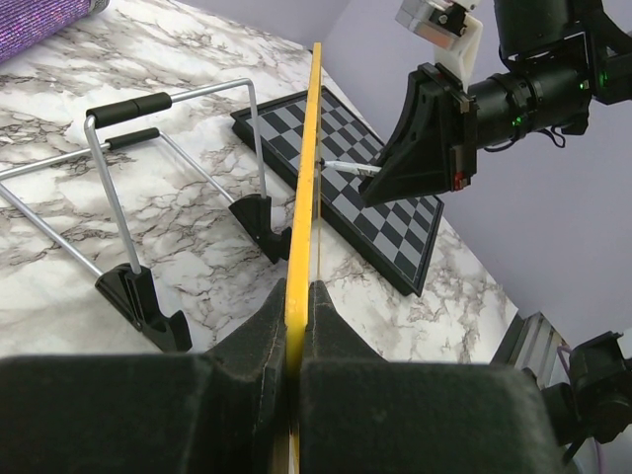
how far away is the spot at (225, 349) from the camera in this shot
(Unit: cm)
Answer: 8.4
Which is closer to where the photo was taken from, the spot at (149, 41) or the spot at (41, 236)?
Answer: spot at (41, 236)
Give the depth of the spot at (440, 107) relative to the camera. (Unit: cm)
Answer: 30.5
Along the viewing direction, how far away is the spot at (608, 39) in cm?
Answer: 29.9
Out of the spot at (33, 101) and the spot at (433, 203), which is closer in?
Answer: spot at (33, 101)
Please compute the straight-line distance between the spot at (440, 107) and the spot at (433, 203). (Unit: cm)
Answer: 40.3
